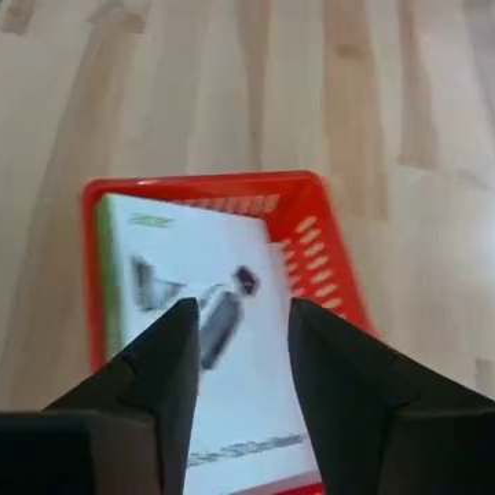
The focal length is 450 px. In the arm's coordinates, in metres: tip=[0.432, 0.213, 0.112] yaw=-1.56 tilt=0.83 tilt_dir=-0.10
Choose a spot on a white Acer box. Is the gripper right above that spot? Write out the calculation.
White Acer box: pixel (179, 252)
Going straight down, the gripper lands at: (210, 383)
Error right in the picture ≈ -0.014 m
Error up in the picture ≈ 0.057 m
Picture right, in the arm's axes = (cos(yaw), sin(yaw)) = (cos(-1.56), sin(-1.56)) = (0.011, -1.000)
Picture up, in the arm's axes = (-sin(yaw), cos(yaw)) = (1.000, 0.011)
Move = error right × picture right + error up × picture up = -0.014 × (0.011, -1.000) + 0.057 × (1.000, 0.011) = (0.057, 0.015) m
Target = tip + move = (0.432, 0.213) + (0.057, 0.015) = (0.489, 0.228) m
Distance to move = √(0.057² + 0.015²) = 0.059 m
Lined up (within 0.02 m)? 0.059 ≥ 0.02, so no
